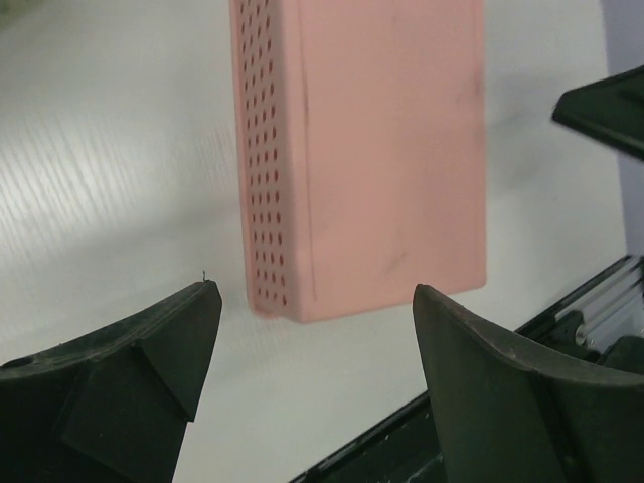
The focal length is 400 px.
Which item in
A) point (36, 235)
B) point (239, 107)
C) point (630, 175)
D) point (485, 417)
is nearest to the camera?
point (485, 417)

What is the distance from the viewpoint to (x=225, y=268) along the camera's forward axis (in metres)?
0.323

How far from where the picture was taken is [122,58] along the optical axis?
0.278 meters

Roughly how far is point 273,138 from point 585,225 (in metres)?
0.525

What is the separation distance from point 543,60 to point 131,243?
49.8cm

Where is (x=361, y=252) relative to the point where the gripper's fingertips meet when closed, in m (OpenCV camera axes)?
(0.031, -0.011, 0.139)

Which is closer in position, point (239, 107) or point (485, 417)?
point (485, 417)

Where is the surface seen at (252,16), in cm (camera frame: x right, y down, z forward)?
(-5.4, -16.6, 28.8)

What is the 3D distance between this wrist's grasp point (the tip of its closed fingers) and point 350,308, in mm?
142

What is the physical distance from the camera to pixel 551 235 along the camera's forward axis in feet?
1.746

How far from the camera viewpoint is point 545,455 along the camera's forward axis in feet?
0.201

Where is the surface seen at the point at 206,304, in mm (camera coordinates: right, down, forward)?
(-40, 20, 134)

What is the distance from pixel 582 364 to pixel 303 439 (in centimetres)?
34.0

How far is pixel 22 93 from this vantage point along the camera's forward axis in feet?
0.831

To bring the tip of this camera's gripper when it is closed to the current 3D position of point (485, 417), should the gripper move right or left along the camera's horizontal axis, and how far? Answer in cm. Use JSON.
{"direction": "right", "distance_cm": 3.7}

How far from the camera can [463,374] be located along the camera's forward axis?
9.2 centimetres

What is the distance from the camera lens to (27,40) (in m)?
0.252

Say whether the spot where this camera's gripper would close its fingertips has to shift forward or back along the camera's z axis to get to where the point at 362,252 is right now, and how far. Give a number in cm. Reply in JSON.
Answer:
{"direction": "forward", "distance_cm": 13.9}

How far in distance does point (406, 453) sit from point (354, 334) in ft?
0.511

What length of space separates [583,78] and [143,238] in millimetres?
590

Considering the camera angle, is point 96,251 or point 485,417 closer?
point 485,417

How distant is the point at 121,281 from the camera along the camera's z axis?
0.288 meters

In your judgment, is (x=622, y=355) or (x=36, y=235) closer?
(x=36, y=235)

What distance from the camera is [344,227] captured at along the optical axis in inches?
11.06

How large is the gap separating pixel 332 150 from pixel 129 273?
0.173 m

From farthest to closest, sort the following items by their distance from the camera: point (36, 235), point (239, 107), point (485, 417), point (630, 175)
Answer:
point (630, 175) → point (239, 107) → point (36, 235) → point (485, 417)

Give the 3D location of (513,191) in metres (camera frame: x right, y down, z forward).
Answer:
(0.226, -0.063, 0.476)
